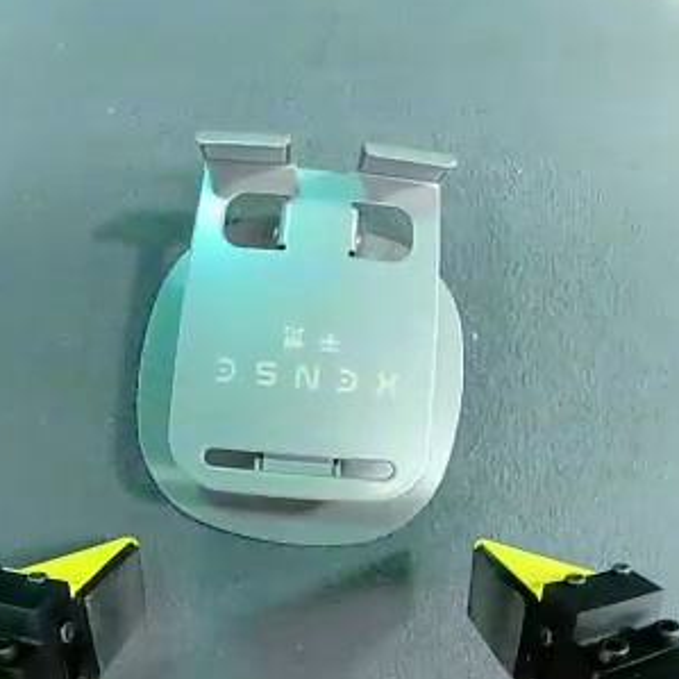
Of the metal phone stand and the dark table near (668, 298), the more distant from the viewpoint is the dark table.
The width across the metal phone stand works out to 8 cm.
